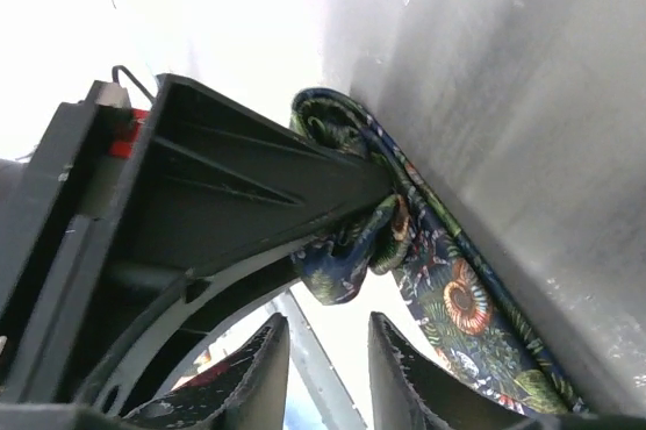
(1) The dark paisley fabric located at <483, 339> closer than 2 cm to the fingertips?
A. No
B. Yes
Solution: A.
